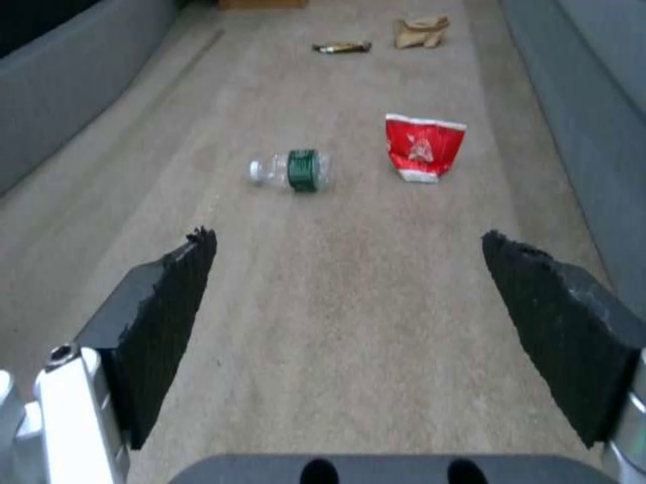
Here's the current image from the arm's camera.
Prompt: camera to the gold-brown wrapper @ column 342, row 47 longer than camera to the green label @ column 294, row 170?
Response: Yes.

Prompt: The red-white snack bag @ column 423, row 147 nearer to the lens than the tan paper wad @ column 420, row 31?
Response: Yes.

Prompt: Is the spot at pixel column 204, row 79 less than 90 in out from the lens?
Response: Yes.

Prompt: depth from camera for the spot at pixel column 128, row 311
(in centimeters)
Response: Estimated at 7.4 cm.

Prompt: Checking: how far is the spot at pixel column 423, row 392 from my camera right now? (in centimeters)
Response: 43.8 cm or so.

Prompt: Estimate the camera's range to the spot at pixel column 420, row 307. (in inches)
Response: The spot at pixel column 420, row 307 sits about 20.3 in away.

